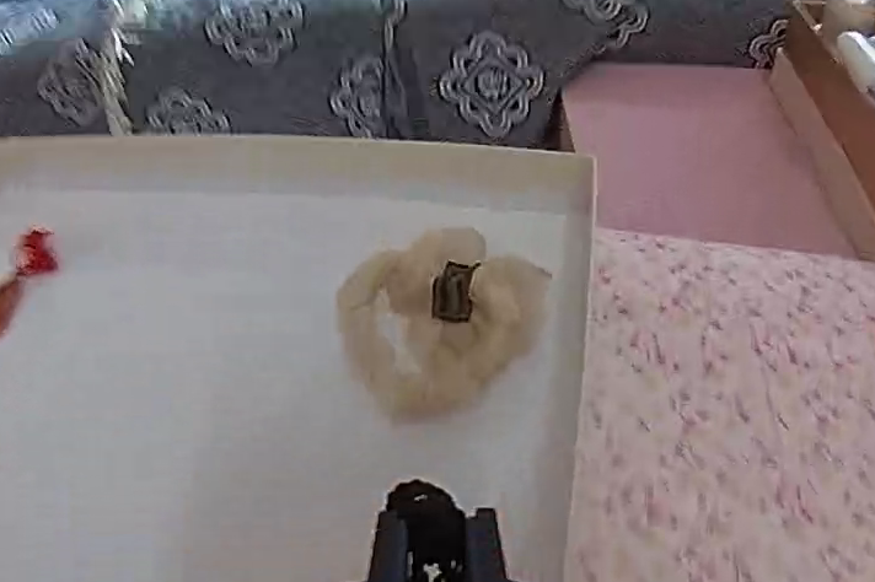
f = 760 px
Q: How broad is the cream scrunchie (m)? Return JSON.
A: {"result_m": 0.069}
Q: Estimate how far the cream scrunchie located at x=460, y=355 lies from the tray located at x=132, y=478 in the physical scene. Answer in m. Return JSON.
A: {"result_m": 0.128}
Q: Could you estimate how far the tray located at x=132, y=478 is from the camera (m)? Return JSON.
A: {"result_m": 0.257}
